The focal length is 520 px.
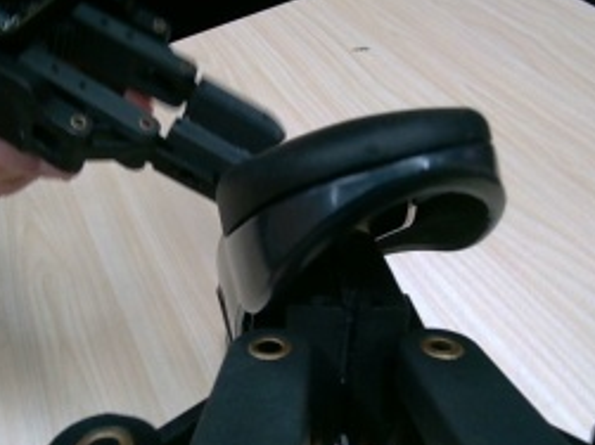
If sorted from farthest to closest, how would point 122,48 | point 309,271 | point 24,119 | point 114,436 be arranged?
point 122,48 → point 24,119 → point 309,271 → point 114,436

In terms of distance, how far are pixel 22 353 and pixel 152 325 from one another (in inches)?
3.02

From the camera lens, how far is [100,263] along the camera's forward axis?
1.089 ft

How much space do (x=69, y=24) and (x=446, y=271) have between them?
0.790 ft

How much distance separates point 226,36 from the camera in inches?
19.52

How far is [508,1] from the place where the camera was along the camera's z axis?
50.9 cm

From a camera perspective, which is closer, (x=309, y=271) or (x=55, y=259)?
(x=309, y=271)

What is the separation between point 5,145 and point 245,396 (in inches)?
6.56

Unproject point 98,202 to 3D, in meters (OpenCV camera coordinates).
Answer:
(-0.143, -0.015, 0.366)

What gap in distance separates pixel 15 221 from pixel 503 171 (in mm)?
346

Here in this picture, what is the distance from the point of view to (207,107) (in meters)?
0.204

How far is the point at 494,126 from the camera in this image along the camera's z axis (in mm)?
397

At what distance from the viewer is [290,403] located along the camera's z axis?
62mm

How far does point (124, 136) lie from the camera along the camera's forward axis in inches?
7.00

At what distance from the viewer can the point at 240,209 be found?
3.26 inches

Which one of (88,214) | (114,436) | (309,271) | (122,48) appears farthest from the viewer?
(88,214)

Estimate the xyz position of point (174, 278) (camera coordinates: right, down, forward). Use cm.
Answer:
(-7.8, 3.5, 32.3)

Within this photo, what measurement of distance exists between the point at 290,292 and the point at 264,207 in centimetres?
1.6

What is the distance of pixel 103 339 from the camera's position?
0.975 ft

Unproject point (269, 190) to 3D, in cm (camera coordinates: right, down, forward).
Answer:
(-0.4, -0.5, 7.9)

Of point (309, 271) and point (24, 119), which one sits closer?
point (309, 271)

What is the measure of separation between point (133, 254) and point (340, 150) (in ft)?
0.936
